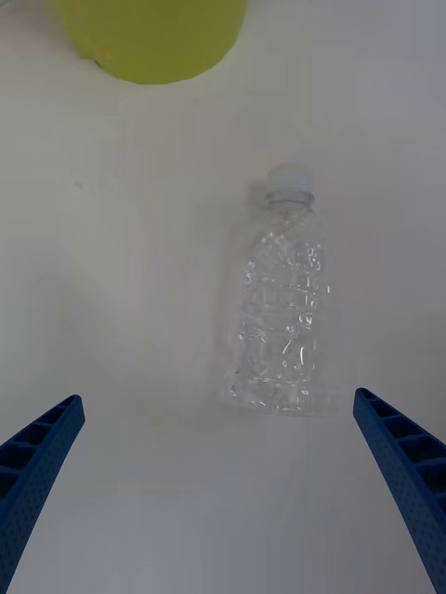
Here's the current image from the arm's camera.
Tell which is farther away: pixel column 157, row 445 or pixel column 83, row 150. That would be pixel column 83, row 150.
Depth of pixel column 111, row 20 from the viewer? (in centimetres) Depth: 24.0 cm.
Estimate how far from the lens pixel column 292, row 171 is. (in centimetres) Maybe 28.6 cm.
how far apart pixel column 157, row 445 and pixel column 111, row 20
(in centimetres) I'd say 28.5 cm.
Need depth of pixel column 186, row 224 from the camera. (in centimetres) It's roughly 27.9 cm from the lens.
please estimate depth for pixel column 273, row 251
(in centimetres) Approximately 27.2 cm.
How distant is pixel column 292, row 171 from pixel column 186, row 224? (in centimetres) 9.3 cm
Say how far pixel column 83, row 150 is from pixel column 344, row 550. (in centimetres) It's about 34.5 cm.
